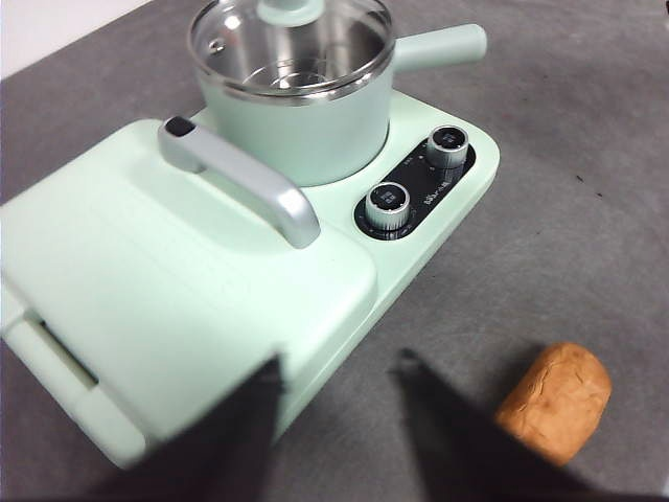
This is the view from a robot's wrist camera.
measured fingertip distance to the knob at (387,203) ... 237 mm
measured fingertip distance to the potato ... 223 mm
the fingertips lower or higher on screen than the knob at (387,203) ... lower
